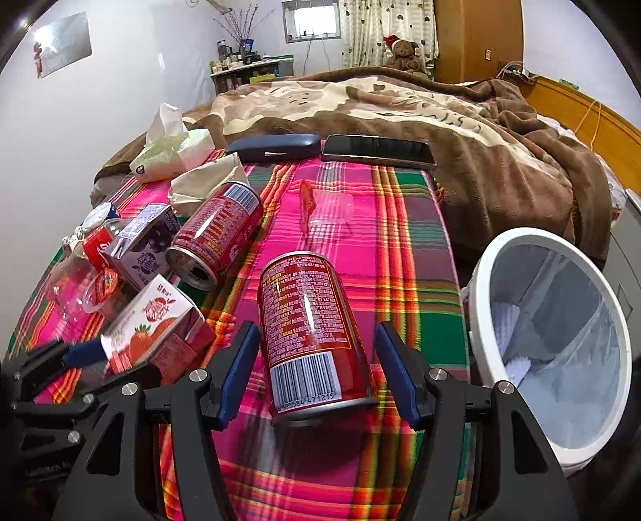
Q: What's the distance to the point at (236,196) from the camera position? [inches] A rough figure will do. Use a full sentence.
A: From the viewpoint of this photo, the point at (236,196) is 7 in away.
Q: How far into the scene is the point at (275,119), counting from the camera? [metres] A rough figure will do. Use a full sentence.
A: Measured from the camera, the point at (275,119) is 0.49 m away.
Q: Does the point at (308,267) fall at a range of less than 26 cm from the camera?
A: Yes.
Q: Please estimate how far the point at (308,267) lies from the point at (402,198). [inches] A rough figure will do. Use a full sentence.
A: From the point at (308,267) to the point at (402,198) it is 6 in.
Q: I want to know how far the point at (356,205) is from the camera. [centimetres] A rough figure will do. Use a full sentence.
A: From the viewpoint of this photo, the point at (356,205) is 23 cm away.
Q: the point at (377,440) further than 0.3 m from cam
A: No.
